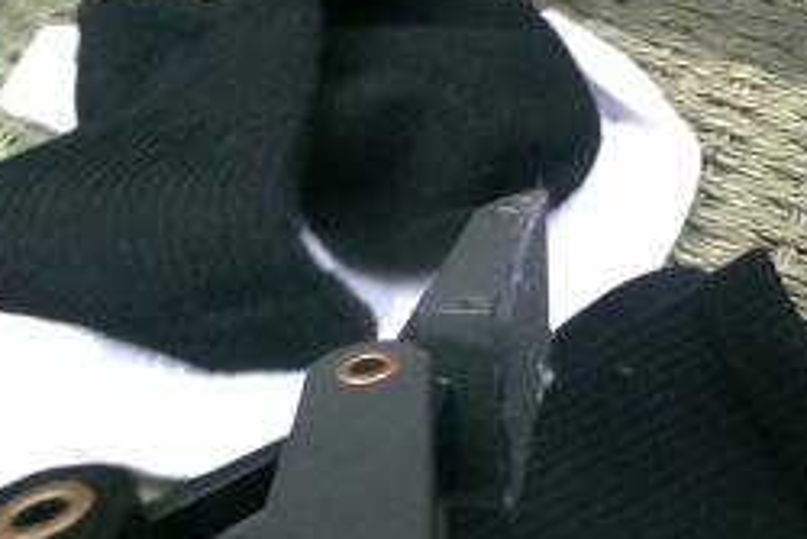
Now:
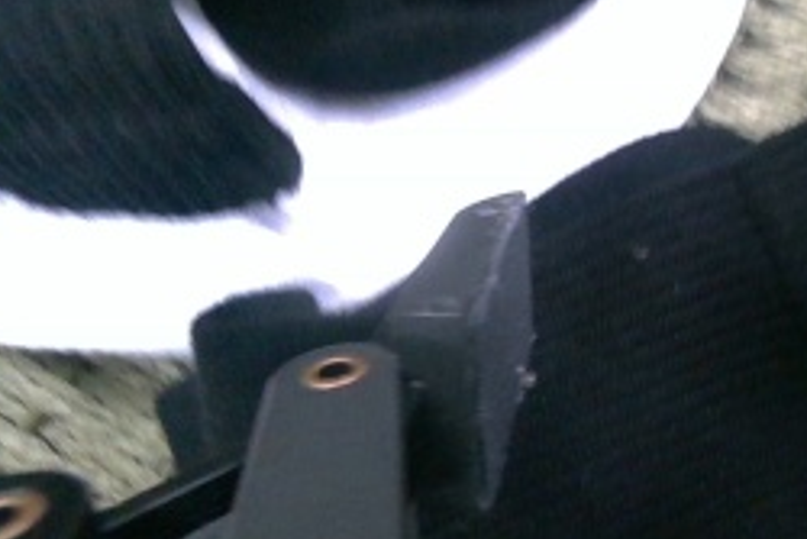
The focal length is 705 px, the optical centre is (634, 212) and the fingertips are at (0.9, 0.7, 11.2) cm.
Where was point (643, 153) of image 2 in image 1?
[626, 294]
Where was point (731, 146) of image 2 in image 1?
[692, 280]
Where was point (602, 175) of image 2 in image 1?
[595, 316]
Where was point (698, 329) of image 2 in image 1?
[677, 426]
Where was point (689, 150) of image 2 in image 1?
[661, 288]
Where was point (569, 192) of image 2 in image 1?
[572, 331]
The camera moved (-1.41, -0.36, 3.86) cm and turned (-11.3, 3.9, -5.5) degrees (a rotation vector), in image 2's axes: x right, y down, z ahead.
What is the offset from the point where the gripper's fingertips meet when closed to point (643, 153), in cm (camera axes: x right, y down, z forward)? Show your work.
In image 1: (626, 294)
Lens distortion: small
Corrected for the turn = (626, 294) rotated by (11.3, -3.9, 5.5) degrees = (577, 151)
Shift in x = 577 - 643 = -66 px
Pixels from centre = 577 - 634 = -57 px
Depth = (focal length * move right - pixels from centre * move ahead) / shift = (705 * (-1.41) - (-57) * 3.86) / (-66) = (-994.05 - (-220.02)) / (-66) = -774.03 / (-66) = 11.7 cm
Right of the camera = (x - centre x) * depth / focal length = (643 - 634) * 11.7 / 705 = 0.1 cm
Down from the camera = (y - centre y) * depth / focal length = (153 - 212) * 11.7 / 705 = -1.0 cm
From the fingertips = (right, down, depth) - fingertips = (0.1, -1.0, 11.7) - (0.9, 0.7, 11.2) = (-0.8, -1.7, 0.5) cm
Would closing now pinch that exact spot? maybe
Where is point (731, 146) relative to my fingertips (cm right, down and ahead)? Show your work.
In image 1: (692, 280)
Lens distortion: small
Corrected for the turn = (692, 280) rotated by (11.3, -3.9, 5.5) degrees = (644, 144)
Shift in x = 644 - 731 = -87 px
Pixels from centre = 644 - 634 = 10 px
Depth = (focal length * move right - pixels from centre * move ahead) / shift = (705 * (-1.41) - 10 * 3.86) / (-87) = (-994.05 - 38.6) / (-87) = -1032.65 / (-87) = 11.9 cm
Right of the camera = (x - centre x) * depth / focal length = (731 - 634) * 11.9 / 705 = 1.6 cm
Down from the camera = (y - centre y) * depth / focal length = (146 - 212) * 11.9 / 705 = -1.1 cm
From the fingertips = (right, down, depth) - fingertips = (1.6, -1.1, 11.9) - (0.9, 0.7, 11.2) = (0.7, -1.8, 0.7) cm
Would closing now pinch that exact spot? maybe
